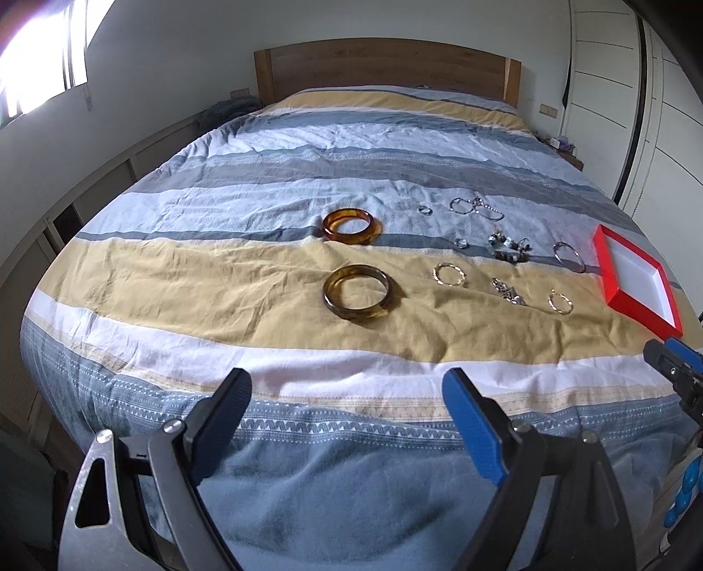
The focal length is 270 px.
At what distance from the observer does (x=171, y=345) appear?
0.244m

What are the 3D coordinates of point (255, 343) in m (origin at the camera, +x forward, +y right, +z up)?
(0.253, -0.091, -0.047)

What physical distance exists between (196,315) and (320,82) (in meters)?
1.841

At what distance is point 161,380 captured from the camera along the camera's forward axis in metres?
0.219

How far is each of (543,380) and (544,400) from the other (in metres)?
0.023

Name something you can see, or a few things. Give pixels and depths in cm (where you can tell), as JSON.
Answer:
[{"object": "window", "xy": [39, 57]}, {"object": "bed", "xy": [281, 272], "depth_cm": 31.2}, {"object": "amber bangles", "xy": [357, 293]}]

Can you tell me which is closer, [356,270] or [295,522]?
[295,522]

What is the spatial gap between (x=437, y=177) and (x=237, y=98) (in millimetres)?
1910

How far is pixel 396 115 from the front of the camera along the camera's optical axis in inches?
39.52

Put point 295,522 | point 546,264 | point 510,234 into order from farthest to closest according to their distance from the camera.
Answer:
1. point 510,234
2. point 546,264
3. point 295,522

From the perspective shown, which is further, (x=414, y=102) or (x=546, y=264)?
(x=414, y=102)

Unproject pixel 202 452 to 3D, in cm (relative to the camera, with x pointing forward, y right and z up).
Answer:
(6.1, -4.3, -4.6)

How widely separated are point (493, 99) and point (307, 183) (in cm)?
159.5

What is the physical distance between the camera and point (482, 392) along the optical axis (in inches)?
7.94

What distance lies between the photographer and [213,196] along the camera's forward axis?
0.480 m

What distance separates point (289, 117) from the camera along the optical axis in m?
1.083

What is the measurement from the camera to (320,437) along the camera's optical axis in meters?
0.166

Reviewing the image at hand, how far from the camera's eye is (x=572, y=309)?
0.261 metres
